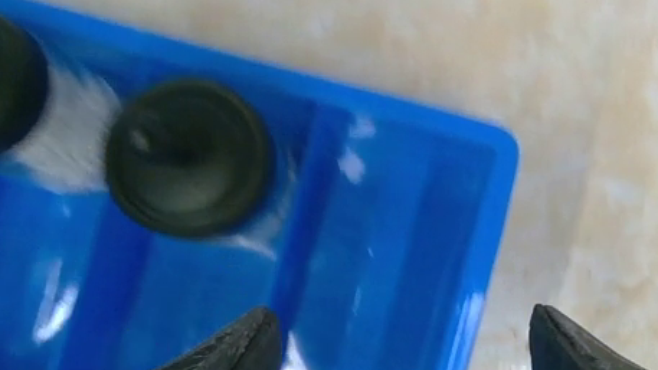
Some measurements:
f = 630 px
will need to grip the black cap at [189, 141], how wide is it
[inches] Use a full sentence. The estimated width of the black cap at [189, 141] is 2.4 in.
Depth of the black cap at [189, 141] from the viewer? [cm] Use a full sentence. In this image, the depth of the black cap at [189, 141] is roughly 22.5 cm.
